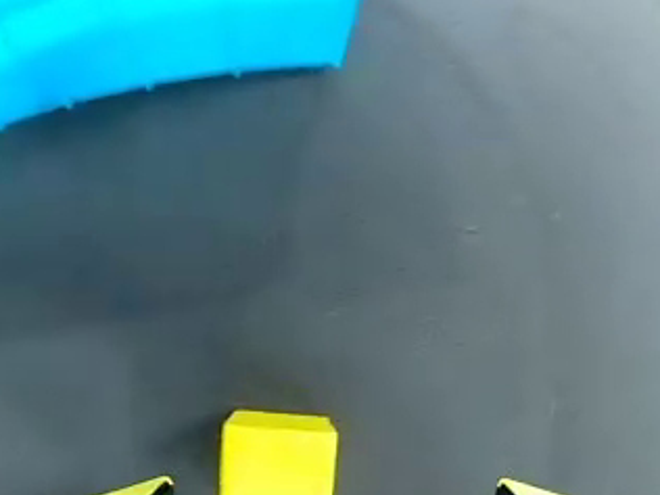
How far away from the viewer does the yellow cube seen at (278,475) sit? 100 millimetres
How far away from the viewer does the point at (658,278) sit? 161 millimetres
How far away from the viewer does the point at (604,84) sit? 183 millimetres
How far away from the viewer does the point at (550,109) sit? 173 millimetres
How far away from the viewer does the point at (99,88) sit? 145 millimetres
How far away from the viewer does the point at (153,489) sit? 89 millimetres
